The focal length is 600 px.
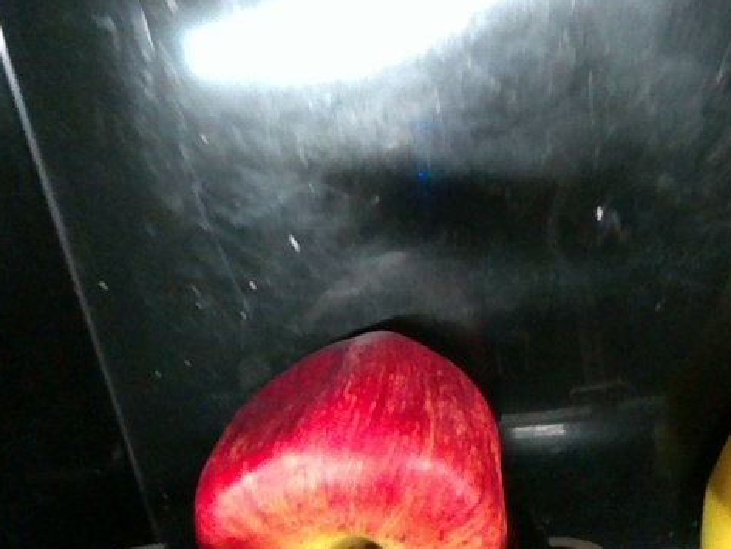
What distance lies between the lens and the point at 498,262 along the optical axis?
0.522ft

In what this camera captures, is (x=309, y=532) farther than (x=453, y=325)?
No

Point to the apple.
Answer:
[353,512]

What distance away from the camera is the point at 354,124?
15.3cm

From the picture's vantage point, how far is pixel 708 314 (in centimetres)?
15.7

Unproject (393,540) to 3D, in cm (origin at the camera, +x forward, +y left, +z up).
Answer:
(11.4, -0.5, -5.1)

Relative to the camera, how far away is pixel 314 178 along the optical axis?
0.159m

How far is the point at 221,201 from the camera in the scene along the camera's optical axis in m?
0.164

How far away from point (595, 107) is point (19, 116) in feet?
0.489

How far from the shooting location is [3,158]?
162 mm

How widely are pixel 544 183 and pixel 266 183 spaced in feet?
0.239

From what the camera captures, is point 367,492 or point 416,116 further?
point 416,116

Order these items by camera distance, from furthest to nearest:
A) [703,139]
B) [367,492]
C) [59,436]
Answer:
[59,436]
[703,139]
[367,492]

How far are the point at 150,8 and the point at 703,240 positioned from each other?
15.3 cm

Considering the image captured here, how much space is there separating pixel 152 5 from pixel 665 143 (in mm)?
132

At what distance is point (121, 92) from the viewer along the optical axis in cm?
15.9

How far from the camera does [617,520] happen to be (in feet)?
0.584

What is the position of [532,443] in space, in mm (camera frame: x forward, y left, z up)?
(173, -49, -50)
